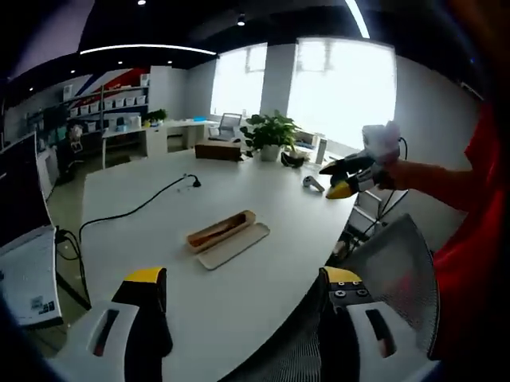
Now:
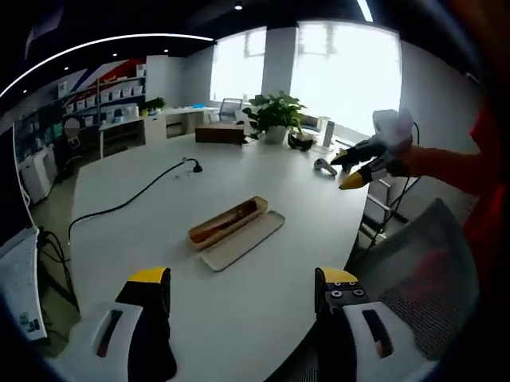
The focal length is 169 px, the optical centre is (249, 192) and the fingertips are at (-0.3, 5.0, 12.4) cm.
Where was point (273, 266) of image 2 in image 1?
[257, 267]
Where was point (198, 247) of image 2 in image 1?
[196, 250]
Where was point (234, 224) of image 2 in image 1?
[226, 233]
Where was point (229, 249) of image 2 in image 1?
[221, 253]
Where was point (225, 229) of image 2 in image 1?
[218, 237]
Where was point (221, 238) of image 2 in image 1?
[214, 244]
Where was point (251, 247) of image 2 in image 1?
[239, 252]
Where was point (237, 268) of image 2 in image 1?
[227, 268]
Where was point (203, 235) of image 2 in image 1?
[200, 240]
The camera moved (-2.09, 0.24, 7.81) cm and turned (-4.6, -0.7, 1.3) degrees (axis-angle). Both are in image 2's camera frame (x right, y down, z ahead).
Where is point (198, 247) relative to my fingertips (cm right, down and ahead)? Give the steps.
Match in image 1: (196, 250)
Lens distortion: too large to triangulate
Estimated depth ≈ 33.2 cm
Right of the camera ≈ -10.6 cm
Down from the camera ≈ 11.5 cm
Offset = (right, down, depth) − fingertips = (-10.6, 11.5, 33.2) − (-0.3, 5.0, 12.4) = (-10.3, 6.5, 20.8) cm
Is that point where the fingertips would close? no
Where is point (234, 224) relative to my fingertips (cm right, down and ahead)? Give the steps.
Match in image 1: (226, 233)
Lens distortion: small
Without the rotation = (226, 233) rotated by (4.6, 0.7, -1.3) degrees = (229, 219)
Shift in x = 229 − 234 = -5 px, too small to triangulate
Estimated depth ≈ 38.8 cm
Right of the camera ≈ -3.4 cm
Down from the camera ≈ 7.5 cm
Offset = (right, down, depth) − fingertips = (-3.4, 7.5, 38.8) − (-0.3, 5.0, 12.4) = (-3.1, 2.5, 26.4) cm
Is that point where the fingertips would close? no
